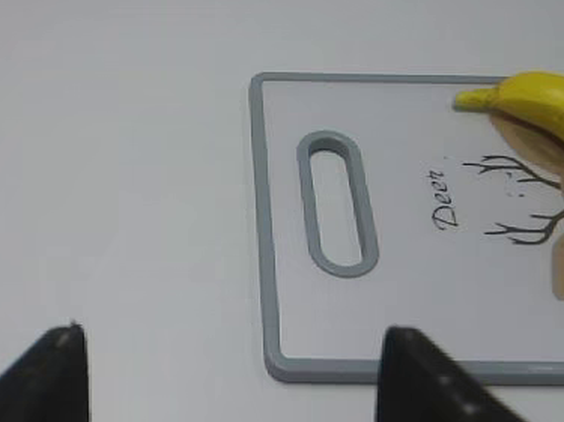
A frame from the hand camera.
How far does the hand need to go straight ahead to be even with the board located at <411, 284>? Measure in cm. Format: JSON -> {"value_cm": 26.2}
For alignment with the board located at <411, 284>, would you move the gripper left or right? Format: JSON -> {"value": "right"}
